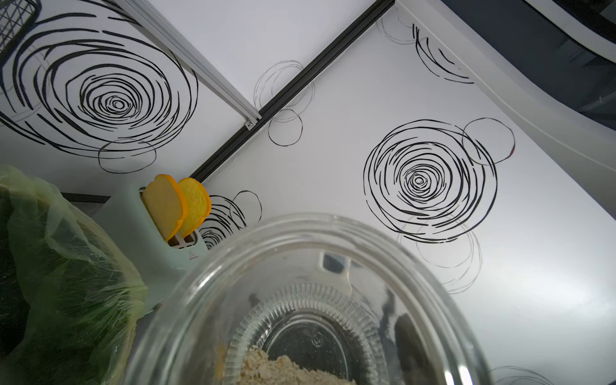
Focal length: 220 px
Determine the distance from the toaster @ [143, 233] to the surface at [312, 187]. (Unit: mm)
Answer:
424 millimeters
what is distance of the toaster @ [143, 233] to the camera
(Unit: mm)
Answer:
409 millimeters
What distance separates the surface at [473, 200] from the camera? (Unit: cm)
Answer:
55.5 centimeters
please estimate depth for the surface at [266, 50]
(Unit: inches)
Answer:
21.4 inches
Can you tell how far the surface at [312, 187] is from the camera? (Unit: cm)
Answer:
66.0 centimeters
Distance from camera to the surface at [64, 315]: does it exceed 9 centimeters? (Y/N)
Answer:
Y
